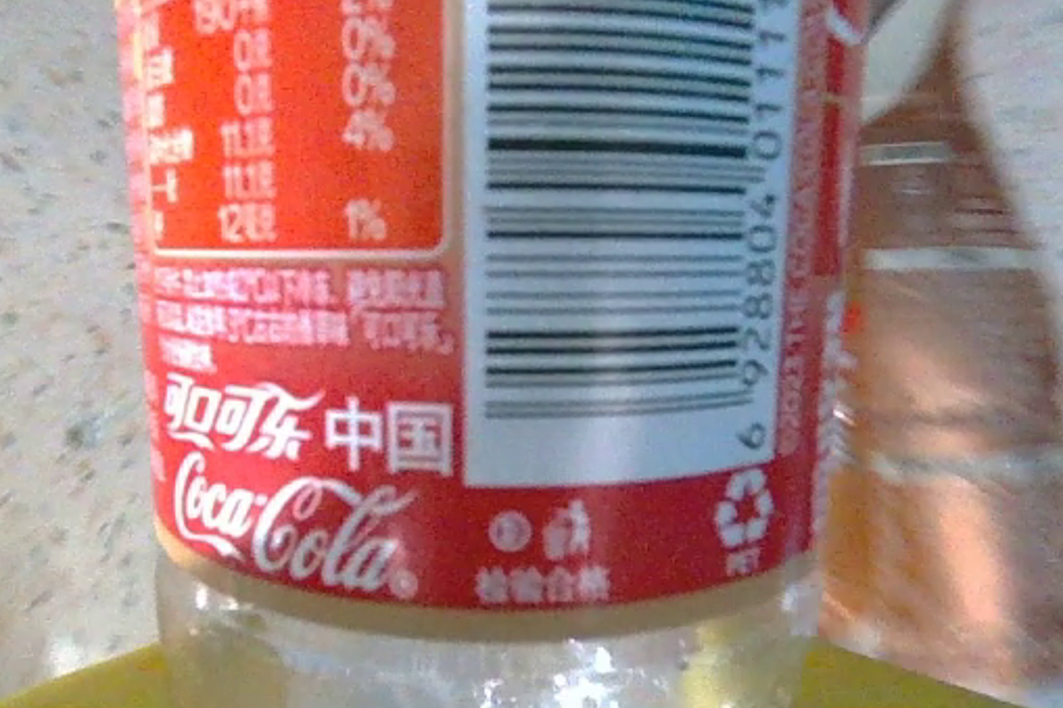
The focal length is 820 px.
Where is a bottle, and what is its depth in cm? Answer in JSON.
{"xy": [493, 122], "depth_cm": 5.2}
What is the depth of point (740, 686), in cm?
6.3
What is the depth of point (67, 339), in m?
0.16
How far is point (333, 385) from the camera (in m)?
0.06
